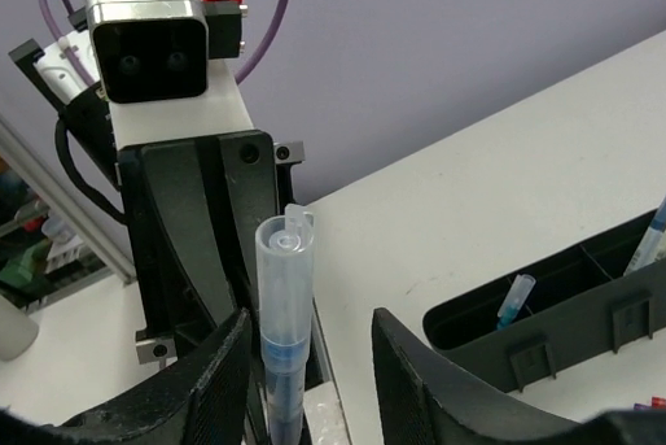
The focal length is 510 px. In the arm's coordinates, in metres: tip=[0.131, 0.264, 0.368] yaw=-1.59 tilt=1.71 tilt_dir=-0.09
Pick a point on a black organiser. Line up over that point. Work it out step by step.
Black organiser: at (585, 309)
Going straight down, the gripper lands: below the image
Gap right in the image ~ 0.121 m
Gap up in the image ~ 0.176 m
Image right, in the arm's axes = (cos(yaw), sin(yaw)) = (cos(-1.59), sin(-1.59)) = (-0.019, -1.000)
Image up, in the arm's axes = (-sin(yaw), cos(yaw)) = (1.000, -0.019)
Move = gap right * image right + gap up * image up = 0.121 * (-0.019, -1.000) + 0.176 * (1.000, -0.019) = (0.174, -0.124) m
Target = tip + move = (0.131, 0.264) + (0.174, -0.124) = (0.305, 0.140) m
Length of the move = sqrt(0.174**2 + (-0.124)**2) = 0.214 m
Lined up to begin with (within 0.02 m)? 0.214 >= 0.02, so no
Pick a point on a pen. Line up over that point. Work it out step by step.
Pen: at (645, 251)
Going straight down, the gripper lands: below the image
Gap right in the image ~ 0.188 m
Gap up in the image ~ 0.220 m
Image right, in the arm's axes = (cos(yaw), sin(yaw)) = (cos(-1.59), sin(-1.59)) = (-0.019, -1.000)
Image up, in the arm's axes = (-sin(yaw), cos(yaw)) = (1.000, -0.019)
Move = gap right * image right + gap up * image up = 0.188 * (-0.019, -1.000) + 0.220 * (1.000, -0.019) = (0.216, -0.192) m
Target = tip + move = (0.131, 0.264) + (0.216, -0.192) = (0.347, 0.072) m
Length of the move = sqrt(0.216**2 + (-0.192)**2) = 0.289 m
Lined up to begin with (within 0.02 m)? 0.289 >= 0.02, so no
